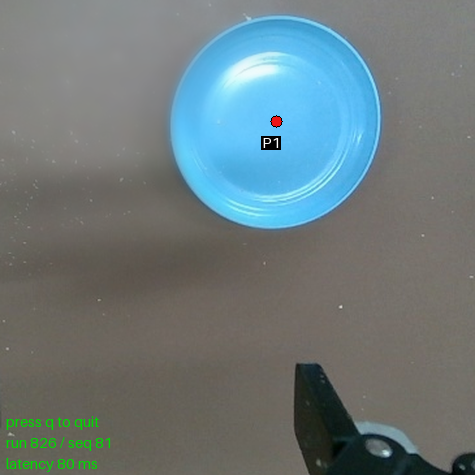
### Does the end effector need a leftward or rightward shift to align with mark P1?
right

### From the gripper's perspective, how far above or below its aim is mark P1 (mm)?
up 95

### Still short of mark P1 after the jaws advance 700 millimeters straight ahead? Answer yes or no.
no

